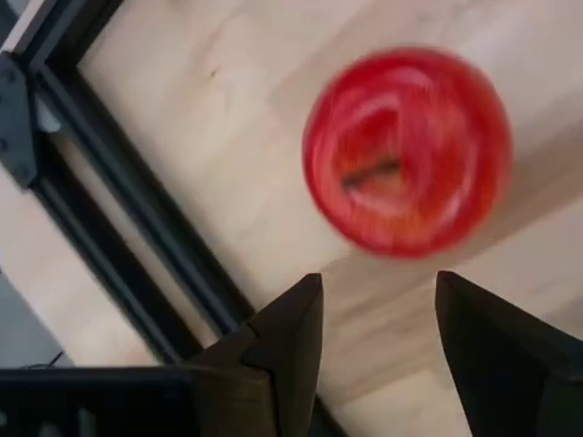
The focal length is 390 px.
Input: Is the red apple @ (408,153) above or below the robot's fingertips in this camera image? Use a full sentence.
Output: In the camera image, the red apple @ (408,153) is above the robot's fingertips.
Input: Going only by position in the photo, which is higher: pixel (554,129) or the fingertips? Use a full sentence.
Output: In the photo, pixel (554,129) appears higher than the fingertips.
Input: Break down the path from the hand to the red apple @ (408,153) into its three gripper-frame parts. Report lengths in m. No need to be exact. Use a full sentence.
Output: The fingertips will meet the red apple @ (408,153) after a gripper-frame move of 0.01 metres to the right, 0.03 metres up and 0.04 metres forward.
